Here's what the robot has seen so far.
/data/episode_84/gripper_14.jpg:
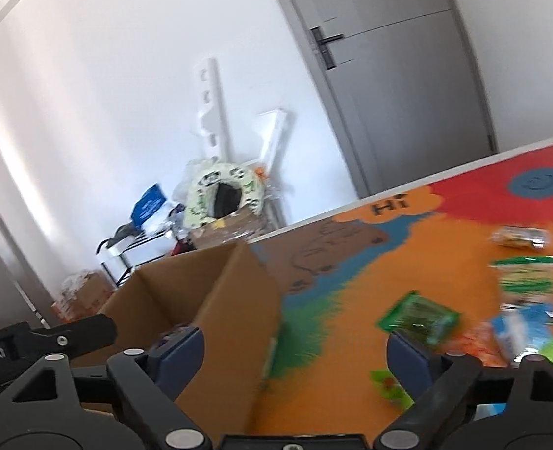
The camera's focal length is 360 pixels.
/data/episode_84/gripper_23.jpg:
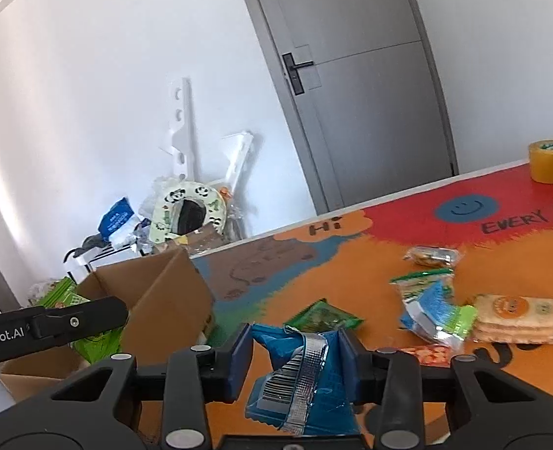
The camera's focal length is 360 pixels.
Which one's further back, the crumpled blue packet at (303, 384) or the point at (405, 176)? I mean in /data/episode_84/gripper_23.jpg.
the point at (405, 176)

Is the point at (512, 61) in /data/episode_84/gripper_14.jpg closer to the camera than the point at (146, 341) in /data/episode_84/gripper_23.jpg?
no

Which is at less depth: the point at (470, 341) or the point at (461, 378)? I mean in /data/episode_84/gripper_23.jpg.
the point at (461, 378)

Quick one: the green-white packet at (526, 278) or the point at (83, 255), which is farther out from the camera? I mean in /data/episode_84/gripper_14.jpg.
the point at (83, 255)

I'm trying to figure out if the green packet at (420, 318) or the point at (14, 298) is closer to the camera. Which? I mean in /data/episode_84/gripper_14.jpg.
the green packet at (420, 318)

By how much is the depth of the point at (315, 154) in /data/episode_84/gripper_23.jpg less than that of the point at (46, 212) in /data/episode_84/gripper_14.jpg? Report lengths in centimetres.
32 centimeters

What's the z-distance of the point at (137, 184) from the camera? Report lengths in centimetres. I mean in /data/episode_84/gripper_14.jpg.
209 centimeters

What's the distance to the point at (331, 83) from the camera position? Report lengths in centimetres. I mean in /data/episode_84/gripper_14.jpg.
174 centimeters

